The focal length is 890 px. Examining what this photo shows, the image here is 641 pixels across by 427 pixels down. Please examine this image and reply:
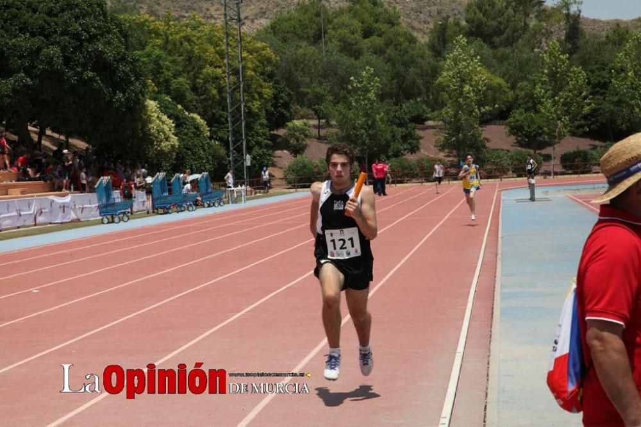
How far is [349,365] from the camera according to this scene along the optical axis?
795cm

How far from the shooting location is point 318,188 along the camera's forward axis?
7.07 m

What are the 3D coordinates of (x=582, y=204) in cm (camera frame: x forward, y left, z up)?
(2877, -846, 28)

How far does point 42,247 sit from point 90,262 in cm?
479

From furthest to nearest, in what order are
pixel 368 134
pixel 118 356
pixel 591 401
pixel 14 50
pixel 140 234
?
pixel 368 134, pixel 14 50, pixel 140 234, pixel 118 356, pixel 591 401

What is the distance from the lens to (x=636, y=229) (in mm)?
3041

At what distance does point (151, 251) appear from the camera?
2000 centimetres

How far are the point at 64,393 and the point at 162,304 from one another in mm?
4679

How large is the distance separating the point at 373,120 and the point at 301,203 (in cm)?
2850

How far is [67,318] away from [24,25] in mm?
33998

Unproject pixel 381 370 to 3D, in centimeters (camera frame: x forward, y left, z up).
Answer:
(766, -53, -135)

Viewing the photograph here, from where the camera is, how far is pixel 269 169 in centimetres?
7125

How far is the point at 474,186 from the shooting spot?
78.6ft

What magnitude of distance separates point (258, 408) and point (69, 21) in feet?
128

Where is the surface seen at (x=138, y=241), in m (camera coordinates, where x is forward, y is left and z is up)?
(23.16, 4.71, -0.72)

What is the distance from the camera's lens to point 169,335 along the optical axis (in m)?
9.54

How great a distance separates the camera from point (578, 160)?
6350 cm

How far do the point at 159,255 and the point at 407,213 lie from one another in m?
12.5

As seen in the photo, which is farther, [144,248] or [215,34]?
[215,34]

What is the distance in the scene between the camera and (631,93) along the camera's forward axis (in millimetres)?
73562

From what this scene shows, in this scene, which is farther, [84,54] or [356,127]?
[356,127]

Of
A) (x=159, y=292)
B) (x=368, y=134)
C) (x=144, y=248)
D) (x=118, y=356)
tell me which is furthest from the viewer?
(x=368, y=134)

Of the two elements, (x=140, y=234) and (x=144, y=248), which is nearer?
(x=144, y=248)
